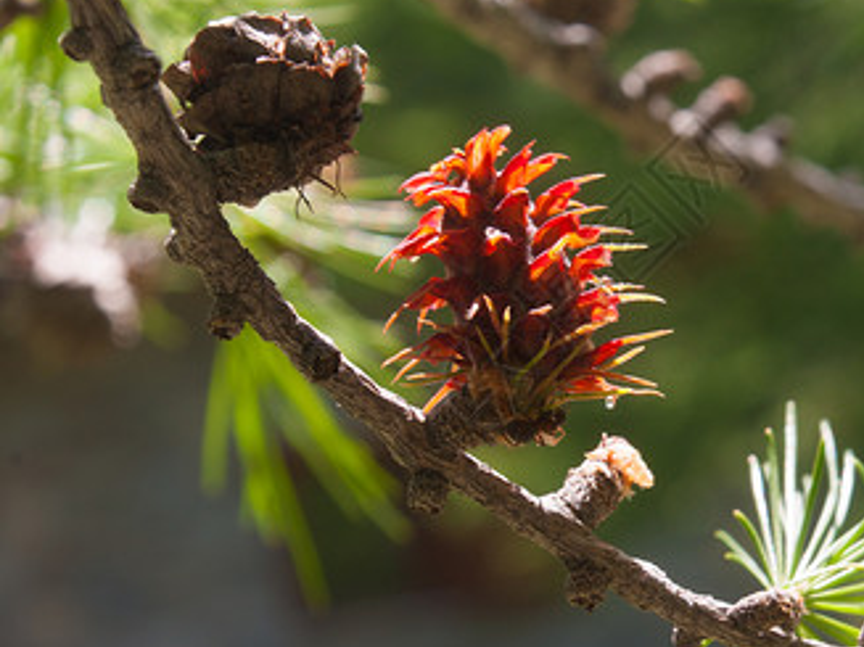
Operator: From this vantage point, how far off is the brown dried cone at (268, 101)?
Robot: The camera is separated from the brown dried cone at (268, 101) by 134 millimeters.
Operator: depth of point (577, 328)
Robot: The distance from the camera to point (577, 328) comes out to 134 millimeters.
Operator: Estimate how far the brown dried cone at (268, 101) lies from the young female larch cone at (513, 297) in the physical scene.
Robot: As the crow flies, the young female larch cone at (513, 297) to the brown dried cone at (268, 101) is 24 millimeters.
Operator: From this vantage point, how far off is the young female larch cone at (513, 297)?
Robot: Looking through the camera, the young female larch cone at (513, 297) is about 134 millimeters away.
